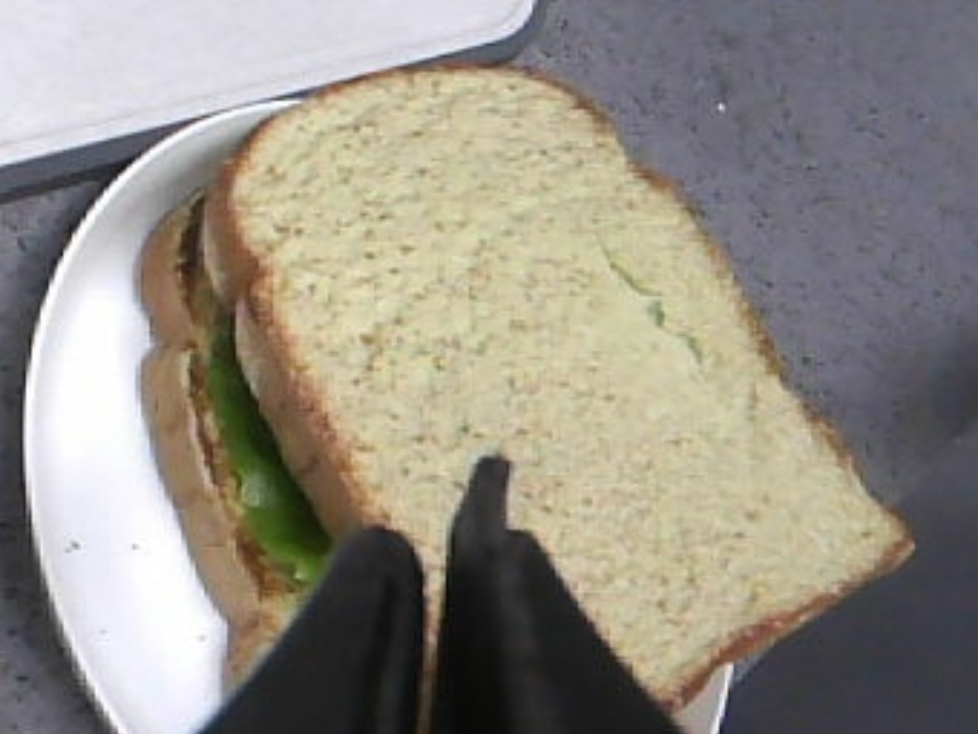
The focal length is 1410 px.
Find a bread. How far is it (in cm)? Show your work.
Pixel: (438, 254)
Edge pixels: (210, 586), (720, 251)
Apparent span = √((720 − 210)² + (586 − 251)²) = 610 px
Real span ≈ 13.3 cm
Depth = focal length × real span ÷ apparent span = 1410 × 13.3 ÷ 610 = 30.7 cm
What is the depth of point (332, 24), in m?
0.368
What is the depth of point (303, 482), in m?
0.267
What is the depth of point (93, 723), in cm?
26.3
